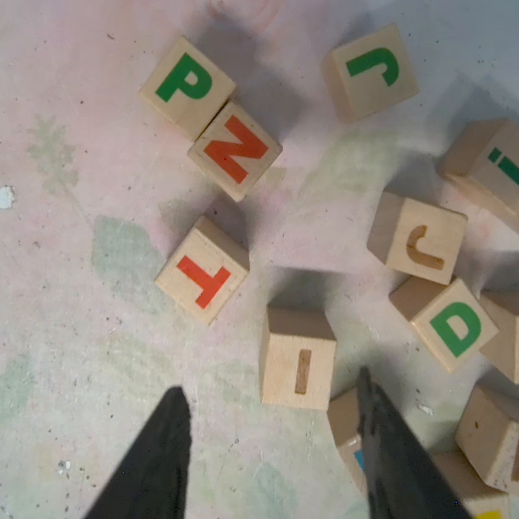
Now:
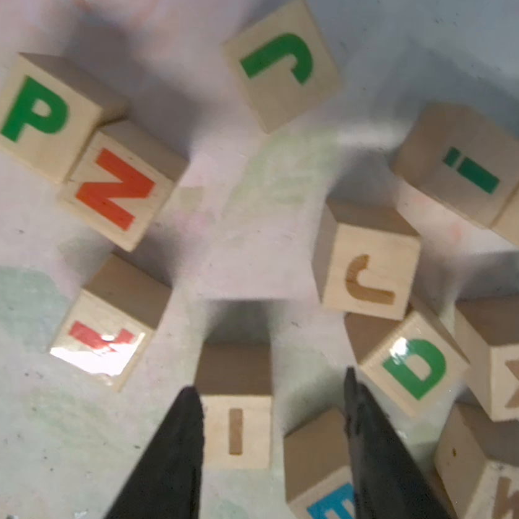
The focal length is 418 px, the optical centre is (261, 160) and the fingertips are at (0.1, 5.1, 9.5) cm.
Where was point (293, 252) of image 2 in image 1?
[352, 231]
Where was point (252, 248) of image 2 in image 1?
[319, 225]
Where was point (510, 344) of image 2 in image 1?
out of view
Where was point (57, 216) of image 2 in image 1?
[163, 178]
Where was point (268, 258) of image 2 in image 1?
[331, 235]
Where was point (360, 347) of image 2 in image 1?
[411, 307]
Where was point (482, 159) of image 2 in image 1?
[516, 159]
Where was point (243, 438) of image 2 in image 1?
[308, 378]
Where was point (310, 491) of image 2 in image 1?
[353, 442]
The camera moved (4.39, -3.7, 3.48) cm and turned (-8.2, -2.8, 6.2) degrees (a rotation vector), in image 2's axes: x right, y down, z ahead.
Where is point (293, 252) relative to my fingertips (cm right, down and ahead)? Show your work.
Match in image 1: (352, 231)
Lens distortion: small
With the camera's turn undone = (352, 231) rotated by (8.2, 2.8, -6.2) degrees = (376, 160)
Parallax in y = 160 − 252 = -92 px
Pixels from centre = 160 − 160 = 0 px
Depth = (focal length × move down − pixels from centre × move ahead) / parallax = (418 × (-3.7) − 0 × 3.48) / (-92) = (-1546.6 − 0) / (-92) = -1546.6 / (-92) = 16.8 cm
Right of the camera ≈ 1.3 cm
Down from the camera ≈ 3.4 cm
From the fingertips = (right, down, depth) − fingertips = (1.3, 3.4, 16.8) − (0.1, 5.1, 9.5) = (1.2, -1.7, 7.3) cm
Would the fingertips close on that exact spot? no
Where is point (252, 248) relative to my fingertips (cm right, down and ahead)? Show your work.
Match in image 1: (319, 225)
Lens distortion: small
With the camera's turn undone = (319, 225) rotated by (8.2, 2.8, -6.2) degrees = (343, 157)
Parallax in x = 343 − 252 = 91 px
Pixels from centre = 343 − 261 = 82 px
Depth = (focal length × move right − pixels from centre × move ahead) / parallax = (418 × 4.39 − 82 × 3.48) / 91 = (1835.02 − 285.36) / 91 = 1549.66 / 91 = 17.0 cm
Right of the camera ≈ -0.4 cm
Down from the camera ≈ 3.4 cm
From the fingertips = (right, down, depth) − fingertips = (-0.4, 3.4, 17.0) − (0.1, 5.1, 9.5) = (-0.5, -1.7, 7.5) cm
Would the fingertips close on that exact spot? no
